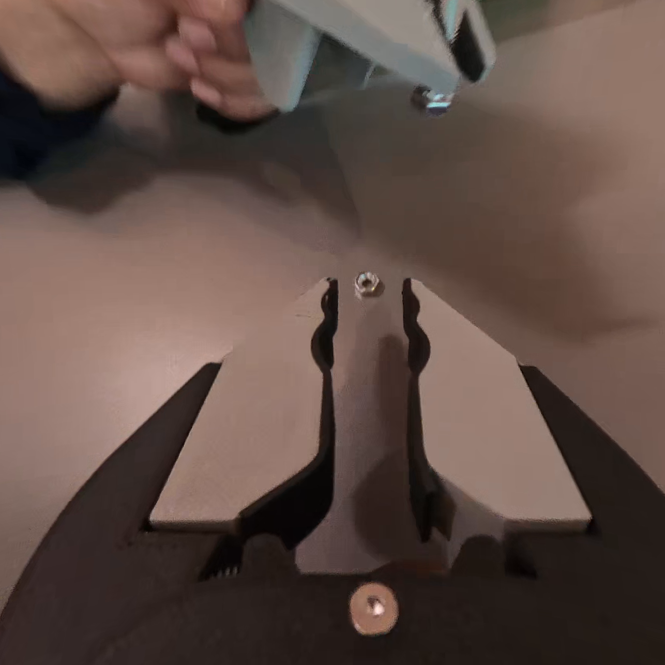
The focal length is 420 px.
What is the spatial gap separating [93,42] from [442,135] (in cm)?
17.1

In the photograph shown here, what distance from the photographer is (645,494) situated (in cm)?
6.3

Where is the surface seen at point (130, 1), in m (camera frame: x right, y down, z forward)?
(-0.074, -0.125, 0.162)

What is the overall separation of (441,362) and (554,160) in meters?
0.165

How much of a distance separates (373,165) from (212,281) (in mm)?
102

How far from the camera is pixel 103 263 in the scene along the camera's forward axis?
0.724 ft

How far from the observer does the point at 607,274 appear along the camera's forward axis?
0.168 metres

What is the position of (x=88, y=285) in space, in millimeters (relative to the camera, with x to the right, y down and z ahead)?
(-117, -24, 217)

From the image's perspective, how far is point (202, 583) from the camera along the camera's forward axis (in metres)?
0.055

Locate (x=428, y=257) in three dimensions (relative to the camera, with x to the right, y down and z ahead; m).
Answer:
(0.046, -0.035, 0.188)

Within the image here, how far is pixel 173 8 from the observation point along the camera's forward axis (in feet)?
0.513

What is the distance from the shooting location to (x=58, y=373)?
0.653ft

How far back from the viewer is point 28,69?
0.719 feet

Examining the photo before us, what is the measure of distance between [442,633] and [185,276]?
0.191m

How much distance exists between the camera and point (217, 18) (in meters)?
0.119

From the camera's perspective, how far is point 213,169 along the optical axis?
0.236 m
